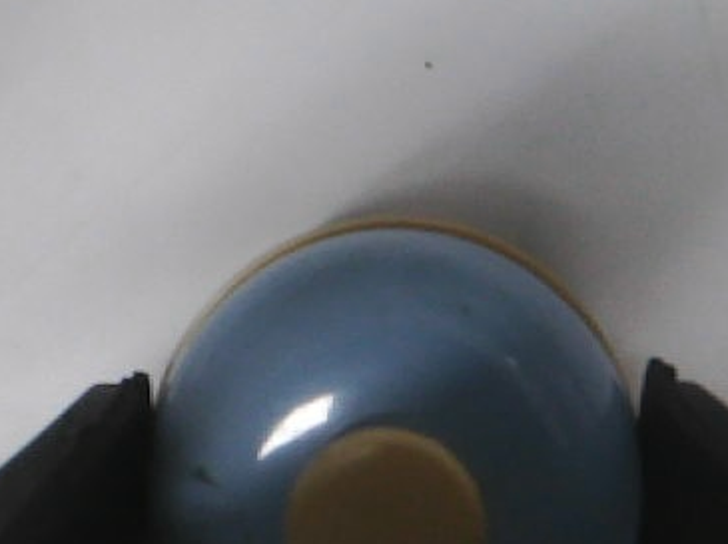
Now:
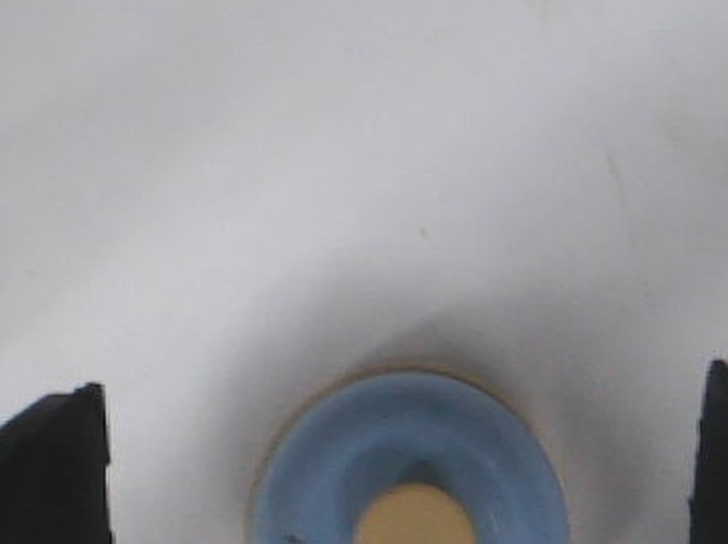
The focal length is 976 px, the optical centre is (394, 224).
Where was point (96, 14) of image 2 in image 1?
out of view
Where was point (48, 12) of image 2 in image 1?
out of view
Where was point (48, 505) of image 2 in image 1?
on the gripper
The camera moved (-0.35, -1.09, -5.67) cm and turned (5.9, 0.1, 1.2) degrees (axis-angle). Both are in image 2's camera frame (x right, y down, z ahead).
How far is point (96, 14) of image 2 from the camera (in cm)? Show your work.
Match in image 1: out of view, so can't triangulate
Depth ≈ 21.5 cm
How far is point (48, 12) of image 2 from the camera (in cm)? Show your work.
Match in image 1: out of view, so can't triangulate
Depth ≈ 21.6 cm
